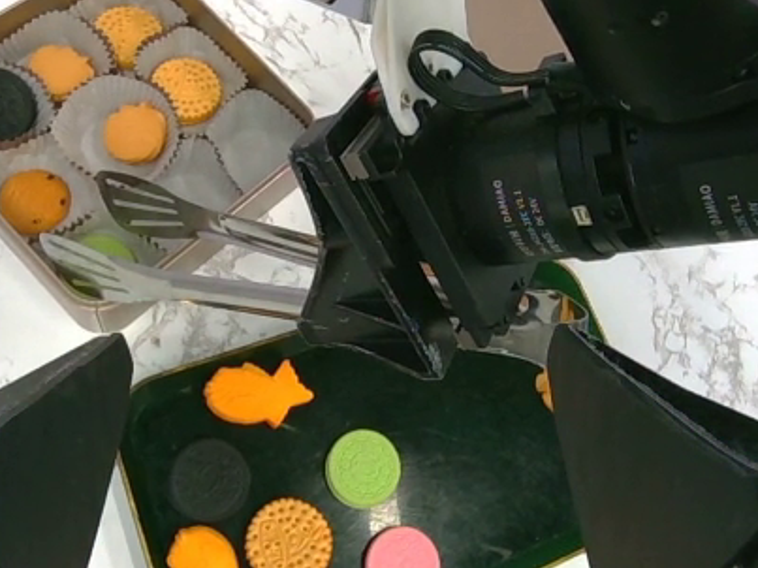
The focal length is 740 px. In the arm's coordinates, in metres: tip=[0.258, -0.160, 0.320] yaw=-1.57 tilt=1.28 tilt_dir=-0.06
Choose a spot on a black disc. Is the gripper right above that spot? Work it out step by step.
Black disc: pixel (209, 476)
Spot straight below the gripper: (232, 488)
Gap right in the image ≈ -0.014 m
Gap up in the image ≈ 0.006 m
Image right, in the arm's axes = (cos(yaw), sin(yaw)) = (cos(-1.57), sin(-1.57)) = (0.001, -1.000)
Image up, in the arm's axes = (-sin(yaw), cos(yaw)) = (1.000, 0.001)
Move = gap right × image right + gap up × image up = -0.014 × (0.001, -1.000) + 0.006 × (1.000, 0.001) = (0.006, 0.014) m
Goal = tip + move = (0.258, -0.160) + (0.006, 0.014) = (0.264, -0.146) m
Length of the move = √(0.006² + 0.014²) = 0.015 m
Lined up (within 0.02 m)? 0.015 < 0.02, so yes
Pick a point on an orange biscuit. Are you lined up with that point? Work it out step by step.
Orange biscuit: pixel (192, 87)
Spot straight below the gripper: (232, 488)
Gap right in the image ≈ -0.042 m
Gap up in the image ≈ 0.257 m
Image right, in the arm's axes = (cos(yaw), sin(yaw)) = (cos(-1.57), sin(-1.57)) = (0.001, -1.000)
Image up, in the arm's axes = (-sin(yaw), cos(yaw)) = (1.000, 0.001)
Move = gap right × image right + gap up × image up = -0.042 × (0.001, -1.000) + 0.257 × (1.000, 0.001) = (0.257, 0.042) m
Goal = tip + move = (0.258, -0.160) + (0.257, 0.042) = (0.515, -0.118) m
Length of the move = √(0.257² + 0.042²) = 0.260 m
Lined up (within 0.02 m)? 0.260 ≥ 0.02, so no
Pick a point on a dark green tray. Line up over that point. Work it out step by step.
Dark green tray: pixel (473, 435)
Spot straight below the gripper: (232, 488)
Gap right in the image ≈ 0.149 m
Gap up in the image ≈ 0.036 m
Image right, in the arm's axes = (cos(yaw), sin(yaw)) = (cos(-1.57), sin(-1.57)) = (0.001, -1.000)
Image up, in the arm's axes = (-sin(yaw), cos(yaw)) = (1.000, 0.001)
Move = gap right × image right + gap up × image up = 0.149 × (0.001, -1.000) + 0.036 × (1.000, 0.001) = (0.036, -0.149) m
Goal = tip + move = (0.258, -0.160) + (0.036, -0.149) = (0.294, -0.309) m
Length of the move = √(0.036² + (-0.149)²) = 0.153 m
Already lined up (within 0.02 m)? 0.153 ≥ 0.02, so no
